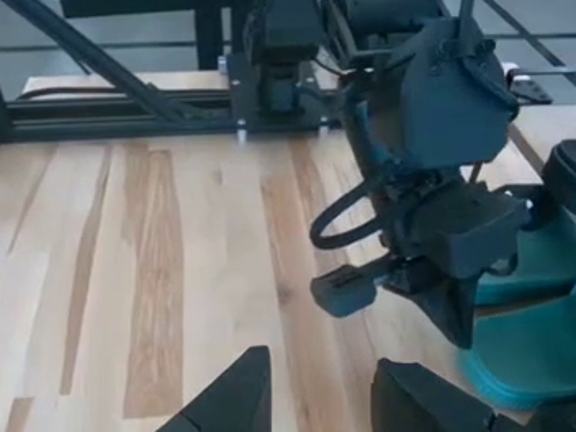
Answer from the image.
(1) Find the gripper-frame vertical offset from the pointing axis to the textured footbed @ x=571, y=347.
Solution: 15.1 cm down
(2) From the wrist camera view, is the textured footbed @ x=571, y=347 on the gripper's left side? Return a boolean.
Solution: false
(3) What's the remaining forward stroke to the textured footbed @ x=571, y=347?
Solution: around 28.7 cm
